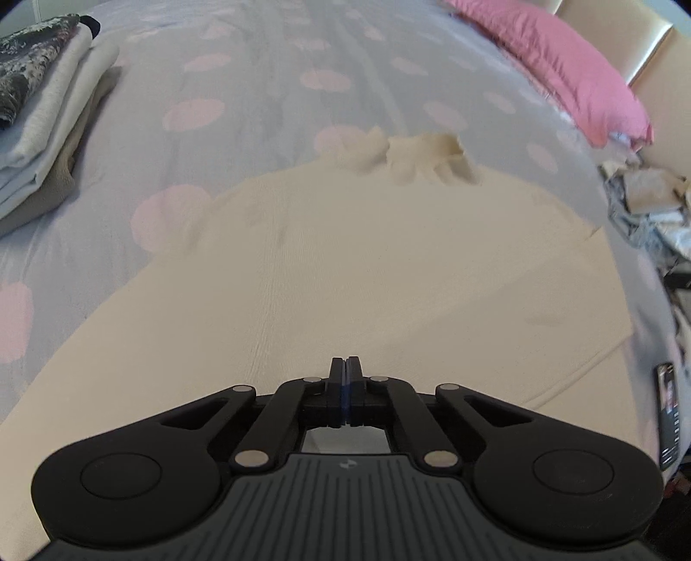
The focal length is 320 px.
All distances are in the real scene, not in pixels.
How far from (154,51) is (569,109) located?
2.862ft

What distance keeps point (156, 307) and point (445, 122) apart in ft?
1.28

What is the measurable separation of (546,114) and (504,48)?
1.257 feet

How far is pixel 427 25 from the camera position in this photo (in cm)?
62.0

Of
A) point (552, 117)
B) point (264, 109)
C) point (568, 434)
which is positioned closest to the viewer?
point (568, 434)

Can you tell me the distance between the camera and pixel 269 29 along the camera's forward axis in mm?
423

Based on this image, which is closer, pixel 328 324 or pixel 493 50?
pixel 328 324

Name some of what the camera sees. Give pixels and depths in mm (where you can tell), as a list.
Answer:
- cream sweater (346, 259): 238 mm
- phone (668, 414)

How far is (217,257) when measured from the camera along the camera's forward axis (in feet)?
0.71

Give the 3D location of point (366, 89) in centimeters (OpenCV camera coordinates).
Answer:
(2.5, -25.8, 36.4)

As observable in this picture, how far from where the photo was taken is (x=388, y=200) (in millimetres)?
276

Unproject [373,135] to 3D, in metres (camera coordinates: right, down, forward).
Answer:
(0.025, -0.144, 0.282)

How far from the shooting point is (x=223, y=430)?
0.07 m

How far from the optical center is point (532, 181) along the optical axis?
0.36 metres

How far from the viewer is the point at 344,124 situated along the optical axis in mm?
316

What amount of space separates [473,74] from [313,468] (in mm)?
681

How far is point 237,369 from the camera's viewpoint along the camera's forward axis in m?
0.19

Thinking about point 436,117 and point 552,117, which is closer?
point 436,117
